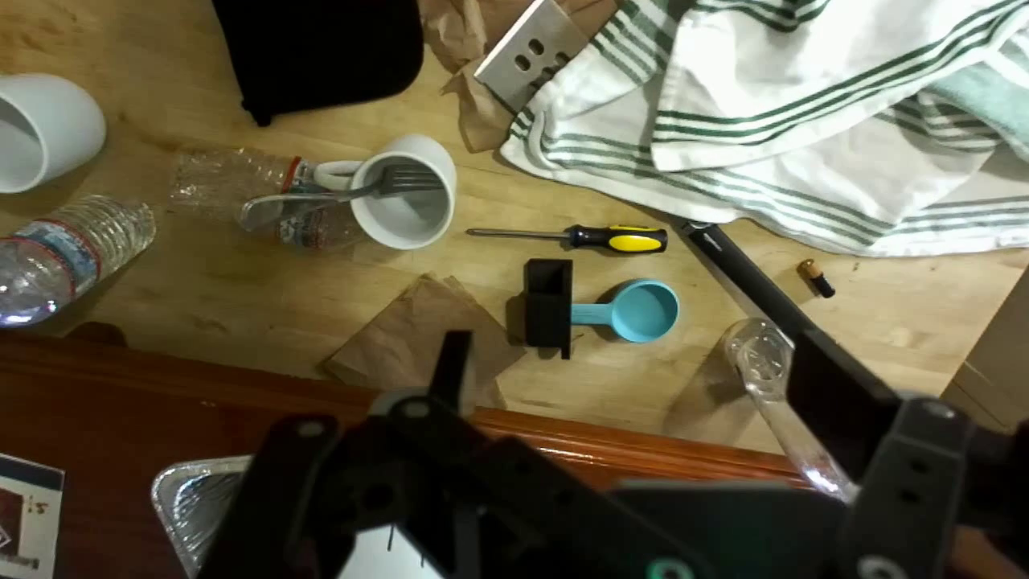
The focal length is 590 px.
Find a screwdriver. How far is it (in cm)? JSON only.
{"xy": [623, 238], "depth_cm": 56.9}
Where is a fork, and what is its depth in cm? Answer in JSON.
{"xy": [408, 178], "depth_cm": 52.4}
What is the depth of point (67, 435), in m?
0.49
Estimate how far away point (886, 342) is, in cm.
66.5
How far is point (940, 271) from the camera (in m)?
0.63
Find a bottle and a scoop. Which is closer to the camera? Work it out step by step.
Bottle: pixel (76, 244), depth ≈ 46.7 cm
Scoop: pixel (641, 312), depth ≈ 61.7 cm
Compare the depths: 46.7 < 61.7
Answer: bottle
